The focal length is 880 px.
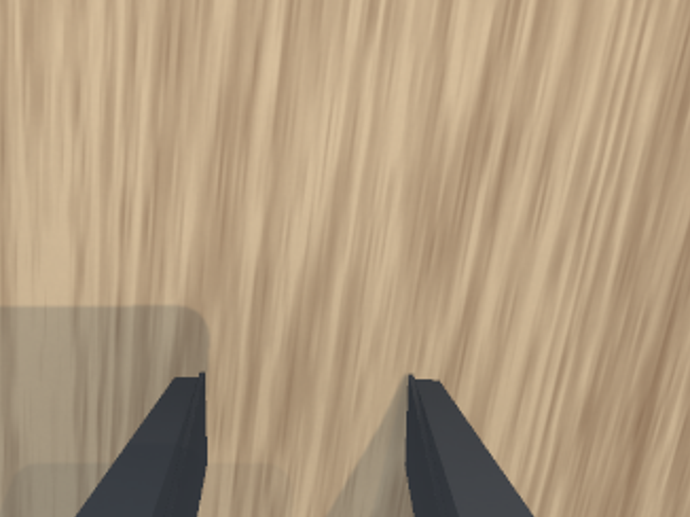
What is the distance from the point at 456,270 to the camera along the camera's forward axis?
12.8 cm

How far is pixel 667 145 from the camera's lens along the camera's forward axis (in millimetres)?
122

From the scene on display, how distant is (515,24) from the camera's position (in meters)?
0.114

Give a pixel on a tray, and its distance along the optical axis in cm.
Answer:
(343,219), 12.4 cm

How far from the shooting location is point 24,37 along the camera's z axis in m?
0.112

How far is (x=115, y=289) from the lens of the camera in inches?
5.01
